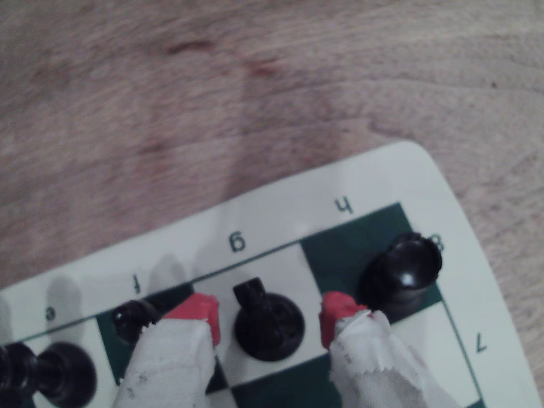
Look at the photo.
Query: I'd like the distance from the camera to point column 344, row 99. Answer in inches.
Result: Roughly 6.9 in.
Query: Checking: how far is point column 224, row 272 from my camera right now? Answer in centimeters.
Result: Close to 15.2 cm.
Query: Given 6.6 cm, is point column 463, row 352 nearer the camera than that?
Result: nope
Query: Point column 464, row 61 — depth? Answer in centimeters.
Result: Roughly 17.9 cm.
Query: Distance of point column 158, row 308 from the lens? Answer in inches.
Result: That's 5.8 in.
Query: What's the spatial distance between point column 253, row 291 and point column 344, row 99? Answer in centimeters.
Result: Roughly 9.4 cm.
